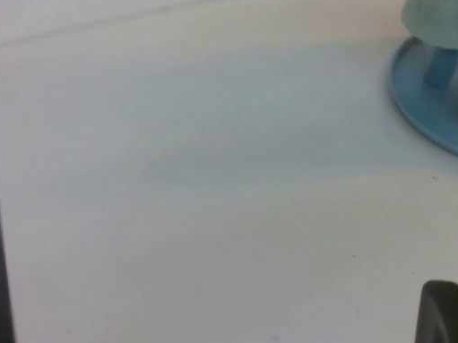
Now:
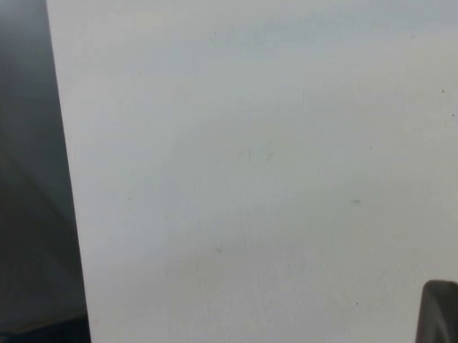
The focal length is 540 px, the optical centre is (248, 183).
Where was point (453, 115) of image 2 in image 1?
[341, 253]
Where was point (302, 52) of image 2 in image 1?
[218, 187]
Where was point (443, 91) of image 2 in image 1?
[334, 231]
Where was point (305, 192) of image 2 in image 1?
[215, 325]
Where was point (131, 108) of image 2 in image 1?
[59, 237]
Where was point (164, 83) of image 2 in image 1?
[91, 212]
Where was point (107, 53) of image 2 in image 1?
[38, 178]
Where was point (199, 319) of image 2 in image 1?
out of view
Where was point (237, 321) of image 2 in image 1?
out of view
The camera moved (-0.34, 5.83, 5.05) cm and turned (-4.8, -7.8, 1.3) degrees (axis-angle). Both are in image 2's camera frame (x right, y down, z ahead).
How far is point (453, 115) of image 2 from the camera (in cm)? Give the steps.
In image 1: (341, 253)
Lens distortion: small
With the camera's turn undone = (341, 253) rotated by (4.8, 7.8, -1.3) degrees = (419, 206)
Shift in y = 206 - 115 = 91 px
Pixels from centre = 206 - 183 = 23 px
Depth = (focal length · move down - pixels from centre · move ahead) / shift = (540 · 5.83 - 23 · 5.05) / 91 = (3148.2 - 116.15) / 91 = 3032.05 / 91 = 33.3 cm
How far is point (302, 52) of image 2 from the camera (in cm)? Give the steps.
In image 1: (218, 187)
Lens distortion: small
With the camera's turn undone = (218, 187) rotated by (4.8, 7.8, -1.3) degrees = (291, 141)
Shift in y = 141 - 52 = 89 px
Pixels from centre = 141 - 183 = -42 px
Depth = (focal length · move down - pixels from centre · move ahead) / shift = (540 · 5.83 - (-42) · 5.05) / 89 = (3148.2 - (-212.1)) / 89 = 3360.3 / 89 = 37.8 cm
